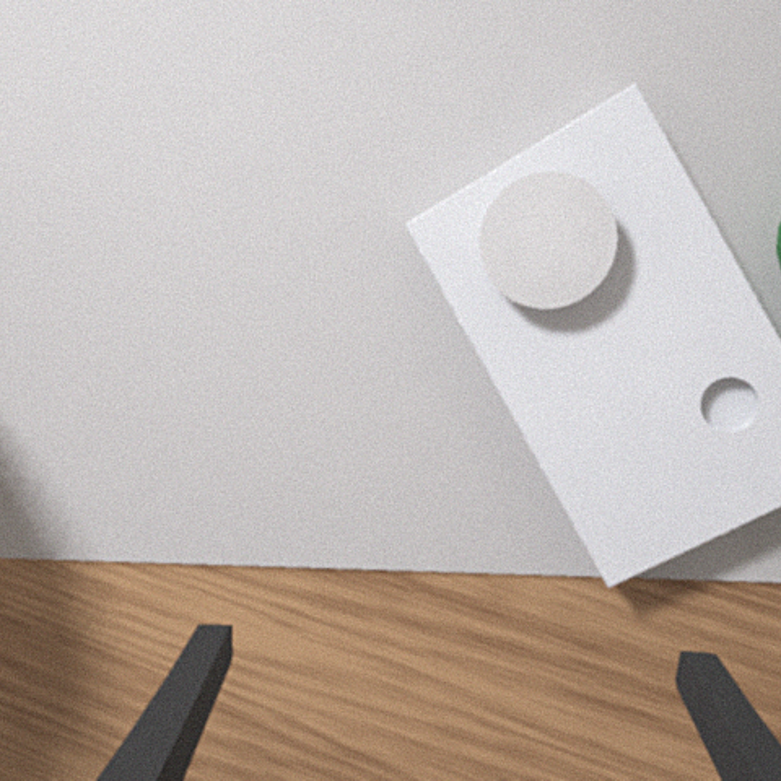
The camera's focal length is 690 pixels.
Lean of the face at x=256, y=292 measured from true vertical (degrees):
90
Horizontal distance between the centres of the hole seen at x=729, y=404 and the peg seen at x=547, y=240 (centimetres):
6
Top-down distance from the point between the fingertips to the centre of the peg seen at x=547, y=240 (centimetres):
9
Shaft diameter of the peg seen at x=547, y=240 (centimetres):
3
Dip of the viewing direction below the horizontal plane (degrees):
78
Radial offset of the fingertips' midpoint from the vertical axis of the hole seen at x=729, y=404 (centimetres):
8
